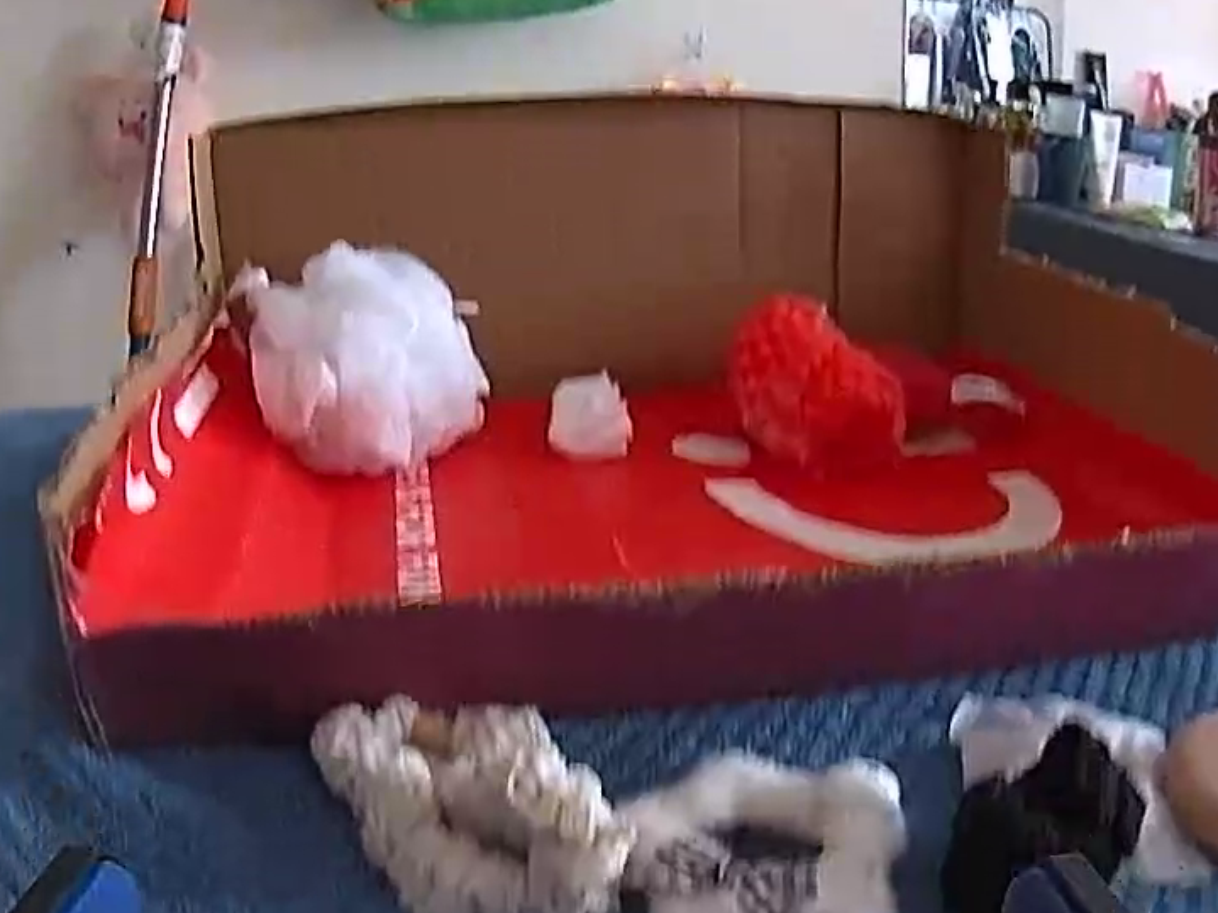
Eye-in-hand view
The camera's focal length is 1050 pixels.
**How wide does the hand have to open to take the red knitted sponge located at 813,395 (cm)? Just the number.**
5.5

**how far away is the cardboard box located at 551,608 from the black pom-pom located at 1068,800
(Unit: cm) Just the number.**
11.1

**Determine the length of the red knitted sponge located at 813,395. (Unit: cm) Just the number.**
7.7

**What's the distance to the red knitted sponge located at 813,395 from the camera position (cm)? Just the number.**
37.5

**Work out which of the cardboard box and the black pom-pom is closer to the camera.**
black pom-pom

